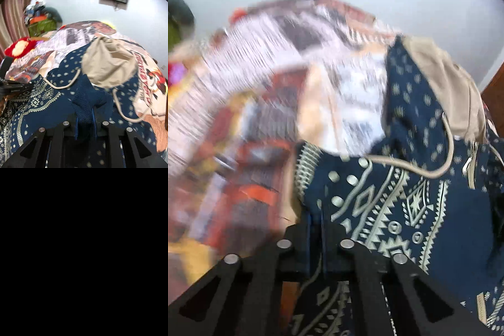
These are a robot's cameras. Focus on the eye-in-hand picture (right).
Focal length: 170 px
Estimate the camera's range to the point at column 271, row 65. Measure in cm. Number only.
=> 23.7
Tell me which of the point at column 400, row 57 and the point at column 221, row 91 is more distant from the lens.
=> point at column 400, row 57
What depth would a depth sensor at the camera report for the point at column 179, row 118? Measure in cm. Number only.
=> 13.4
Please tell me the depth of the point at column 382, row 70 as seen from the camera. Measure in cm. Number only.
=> 21.5
